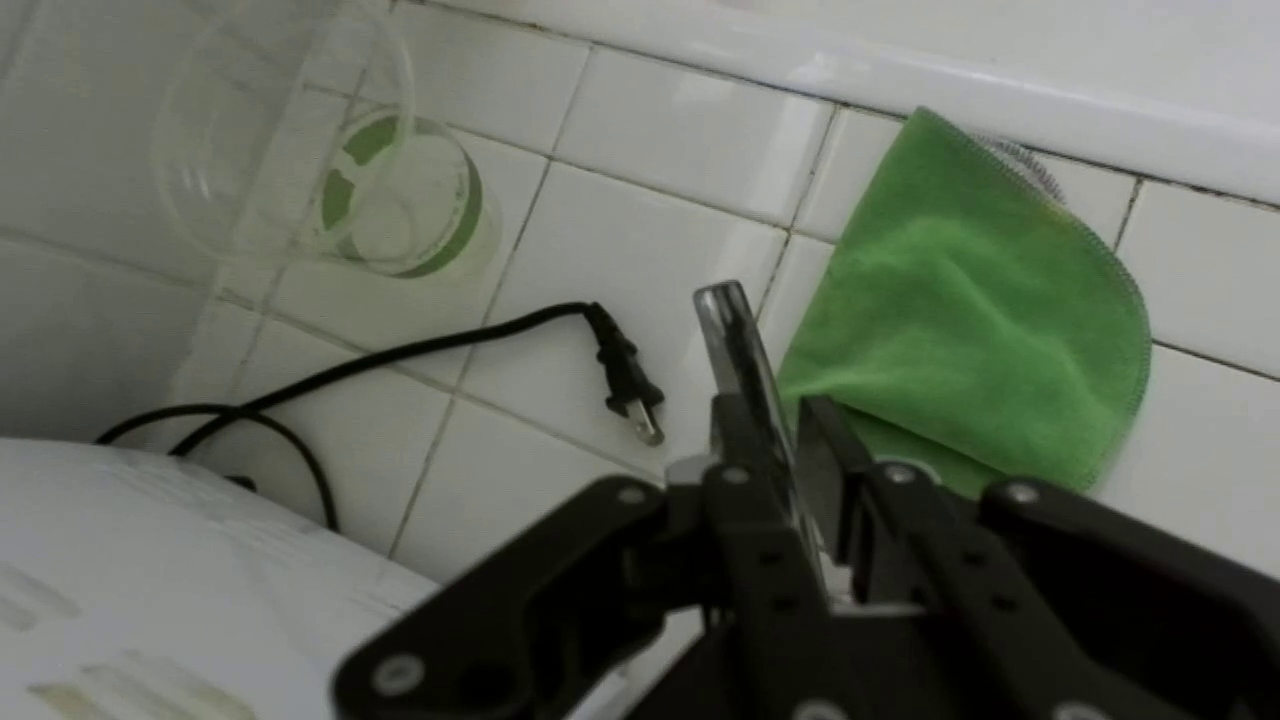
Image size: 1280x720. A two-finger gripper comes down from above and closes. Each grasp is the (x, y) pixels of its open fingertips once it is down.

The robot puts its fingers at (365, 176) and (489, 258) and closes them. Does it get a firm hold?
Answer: Yes

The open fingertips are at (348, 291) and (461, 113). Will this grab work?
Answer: Yes

